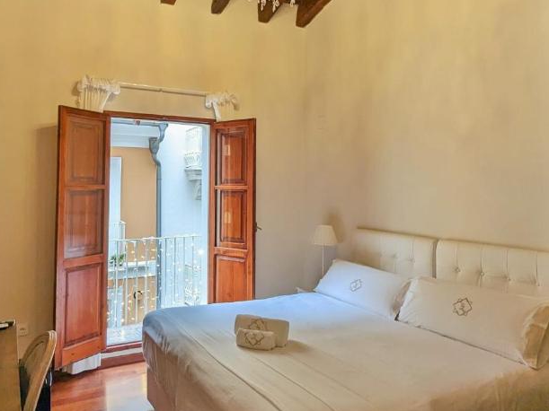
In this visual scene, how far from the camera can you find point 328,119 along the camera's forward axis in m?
4.45

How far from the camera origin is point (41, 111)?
3.38 m

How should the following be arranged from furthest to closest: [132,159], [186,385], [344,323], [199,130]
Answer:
[132,159] → [199,130] → [344,323] → [186,385]

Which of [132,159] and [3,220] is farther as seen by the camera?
[132,159]

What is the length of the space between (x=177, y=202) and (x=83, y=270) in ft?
12.2

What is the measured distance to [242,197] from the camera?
13.8 feet

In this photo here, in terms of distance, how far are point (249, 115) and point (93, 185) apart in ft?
5.90

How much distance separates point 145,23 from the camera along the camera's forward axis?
3807mm

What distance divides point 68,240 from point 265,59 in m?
2.76

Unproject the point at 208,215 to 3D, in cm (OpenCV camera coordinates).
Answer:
(-72, 10, 448)

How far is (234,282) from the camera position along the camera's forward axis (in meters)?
4.27

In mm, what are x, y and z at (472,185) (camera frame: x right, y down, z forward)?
(1395, -159, 3154)

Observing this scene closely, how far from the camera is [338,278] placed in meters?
3.67

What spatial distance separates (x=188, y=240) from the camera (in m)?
5.74

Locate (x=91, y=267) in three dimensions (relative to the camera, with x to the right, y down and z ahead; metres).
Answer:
(-1.58, 0.53, 3.52)

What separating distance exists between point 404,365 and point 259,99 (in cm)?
311

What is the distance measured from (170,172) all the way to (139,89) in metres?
3.54

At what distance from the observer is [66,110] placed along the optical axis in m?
3.18

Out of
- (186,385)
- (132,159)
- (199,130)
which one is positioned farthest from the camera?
(132,159)

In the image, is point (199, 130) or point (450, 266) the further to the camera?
point (199, 130)

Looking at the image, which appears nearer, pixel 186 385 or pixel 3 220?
pixel 186 385

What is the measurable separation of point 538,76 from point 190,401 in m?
2.78

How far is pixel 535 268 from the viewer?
273cm
